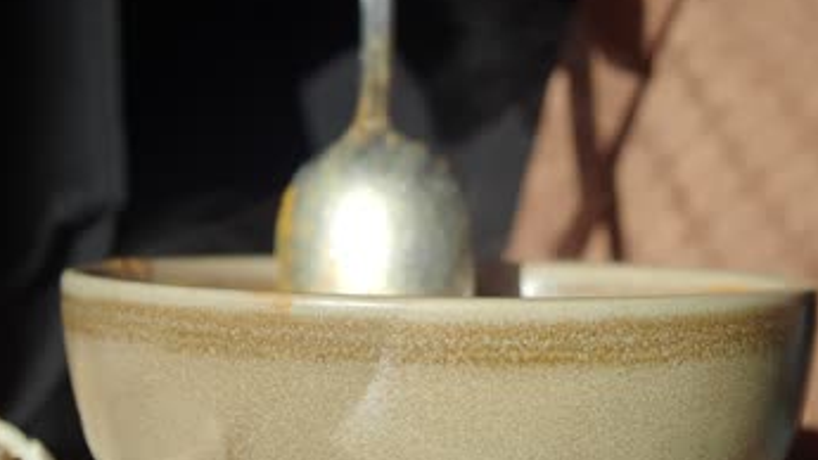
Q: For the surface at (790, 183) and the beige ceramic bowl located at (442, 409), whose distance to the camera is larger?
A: I'd go with the surface at (790, 183).
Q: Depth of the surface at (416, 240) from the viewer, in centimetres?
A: The surface at (416, 240) sits about 55.1 centimetres away.
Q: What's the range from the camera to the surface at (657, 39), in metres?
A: 0.674 metres.
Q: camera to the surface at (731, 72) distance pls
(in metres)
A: 0.652 metres, roughly.
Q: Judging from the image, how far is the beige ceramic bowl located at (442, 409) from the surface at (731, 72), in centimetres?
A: Somewhere around 23.4 centimetres.
